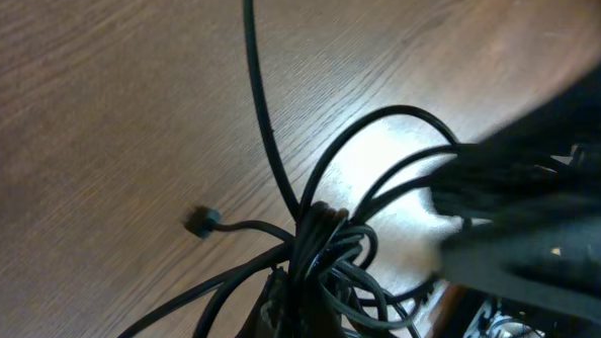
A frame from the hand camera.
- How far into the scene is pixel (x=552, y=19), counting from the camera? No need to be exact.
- 50cm.
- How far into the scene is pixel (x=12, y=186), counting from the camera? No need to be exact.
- 20cm.
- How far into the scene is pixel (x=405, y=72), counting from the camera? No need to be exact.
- 35cm.
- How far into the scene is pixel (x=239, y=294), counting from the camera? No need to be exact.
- 28cm.
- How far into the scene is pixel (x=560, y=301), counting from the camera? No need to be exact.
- 8cm.
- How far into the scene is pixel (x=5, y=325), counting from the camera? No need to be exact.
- 20cm.
